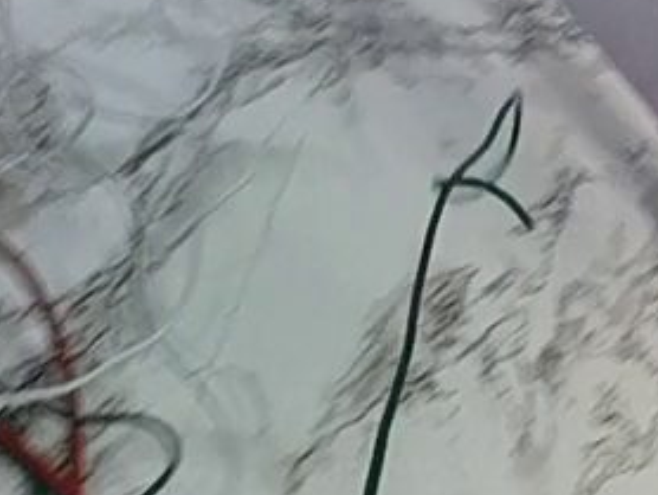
depth of the point at column 185, row 453
Measure in centimeters. Round it. -> 21
From where this photo was taken, how far away is the point at column 600, row 81 in centimeters? Round it. -> 51
Estimate depth: the point at column 323, row 335. Measure in centimeters. Round it. -> 26
